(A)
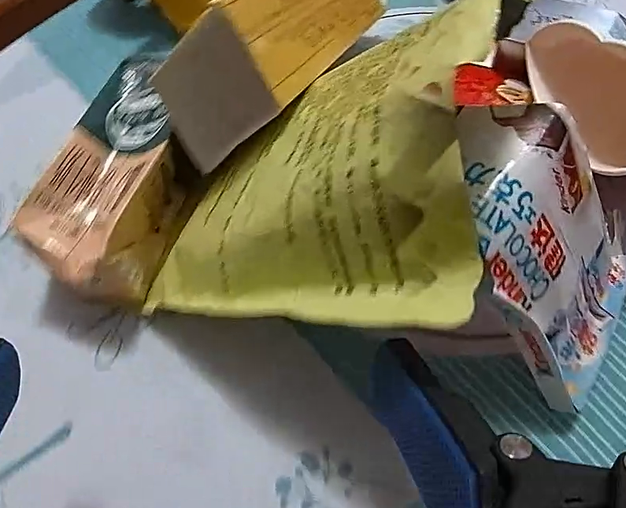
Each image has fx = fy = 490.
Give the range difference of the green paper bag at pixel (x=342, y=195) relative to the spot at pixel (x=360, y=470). -2.6 centimeters
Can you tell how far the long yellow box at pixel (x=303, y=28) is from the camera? 15.4 centimeters
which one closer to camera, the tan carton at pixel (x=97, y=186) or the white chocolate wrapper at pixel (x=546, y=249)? The white chocolate wrapper
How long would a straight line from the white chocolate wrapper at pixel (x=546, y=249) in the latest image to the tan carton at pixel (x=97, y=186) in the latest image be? 15.1 centimeters
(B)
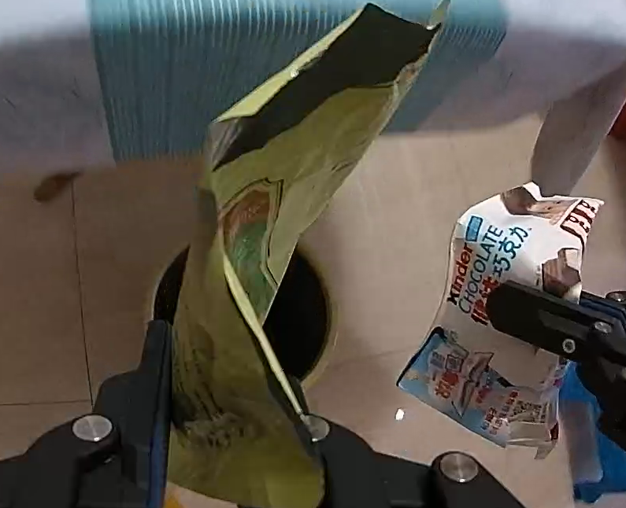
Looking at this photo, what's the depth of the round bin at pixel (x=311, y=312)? 65.2 centimeters
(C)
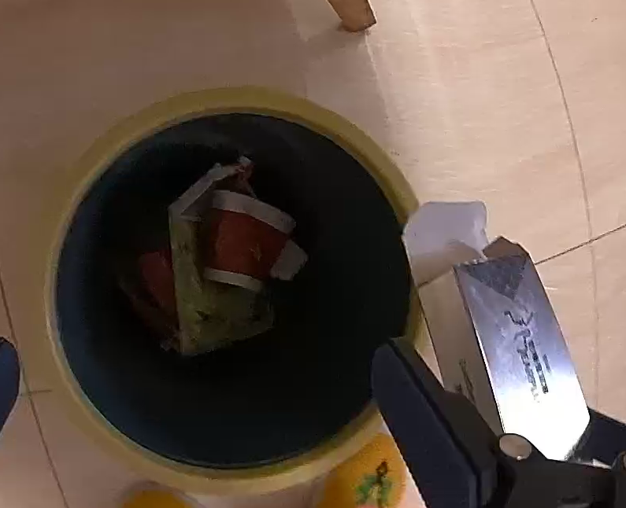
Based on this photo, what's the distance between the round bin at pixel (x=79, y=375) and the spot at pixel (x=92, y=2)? 41.7 centimeters
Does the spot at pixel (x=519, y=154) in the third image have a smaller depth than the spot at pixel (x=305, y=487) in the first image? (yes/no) No
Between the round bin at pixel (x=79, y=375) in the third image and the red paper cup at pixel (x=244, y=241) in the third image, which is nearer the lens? The round bin
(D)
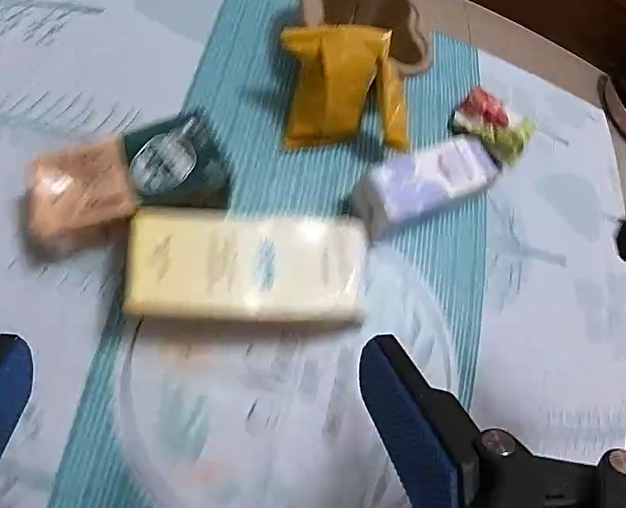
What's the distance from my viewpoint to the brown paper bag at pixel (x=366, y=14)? 34.8 centimeters
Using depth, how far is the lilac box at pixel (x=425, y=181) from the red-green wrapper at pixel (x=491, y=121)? 10.1 centimeters
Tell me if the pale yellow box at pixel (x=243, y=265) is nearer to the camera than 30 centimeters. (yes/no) Yes
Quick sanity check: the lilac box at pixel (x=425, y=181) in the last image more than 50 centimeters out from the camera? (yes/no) No
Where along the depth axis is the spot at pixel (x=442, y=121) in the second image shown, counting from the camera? 35.2 centimeters
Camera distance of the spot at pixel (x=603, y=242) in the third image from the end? 109.8 centimeters
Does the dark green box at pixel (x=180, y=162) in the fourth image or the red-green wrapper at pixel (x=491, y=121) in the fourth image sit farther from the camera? The red-green wrapper
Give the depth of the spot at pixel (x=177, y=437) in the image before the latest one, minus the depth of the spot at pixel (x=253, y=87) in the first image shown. 16.0 centimeters
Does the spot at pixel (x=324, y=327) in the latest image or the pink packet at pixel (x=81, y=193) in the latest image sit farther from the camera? The spot at pixel (x=324, y=327) in the latest image
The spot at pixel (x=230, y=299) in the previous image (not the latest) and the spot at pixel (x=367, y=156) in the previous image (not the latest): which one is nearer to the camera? The spot at pixel (x=367, y=156) in the previous image (not the latest)
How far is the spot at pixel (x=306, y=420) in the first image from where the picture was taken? 15.3 centimeters
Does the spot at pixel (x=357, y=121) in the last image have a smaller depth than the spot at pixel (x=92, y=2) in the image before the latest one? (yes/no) Yes
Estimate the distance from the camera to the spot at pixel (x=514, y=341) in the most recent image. 31.4 centimeters
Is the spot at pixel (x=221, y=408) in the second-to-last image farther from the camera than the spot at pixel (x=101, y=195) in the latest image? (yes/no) Yes
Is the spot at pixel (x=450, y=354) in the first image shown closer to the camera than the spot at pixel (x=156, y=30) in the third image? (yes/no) Yes
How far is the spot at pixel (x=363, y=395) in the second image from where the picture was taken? 84.0 centimeters
